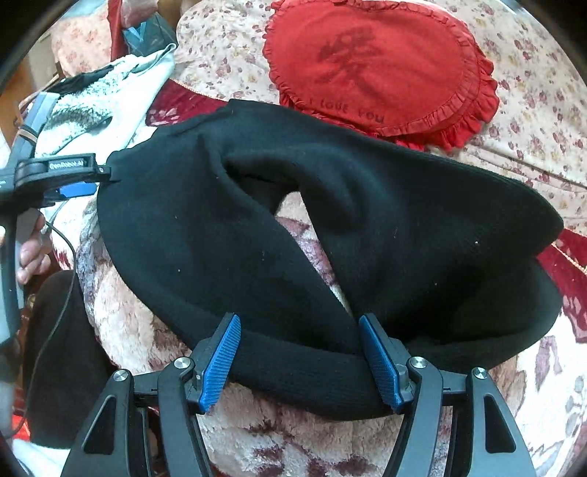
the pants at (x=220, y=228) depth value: 0.148 m
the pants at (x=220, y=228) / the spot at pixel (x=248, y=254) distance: 0.031 m
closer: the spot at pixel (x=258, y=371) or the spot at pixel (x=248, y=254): the spot at pixel (x=258, y=371)
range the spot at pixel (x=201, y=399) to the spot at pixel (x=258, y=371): 0.048 m
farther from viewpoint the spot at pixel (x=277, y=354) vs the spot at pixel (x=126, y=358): the spot at pixel (x=126, y=358)
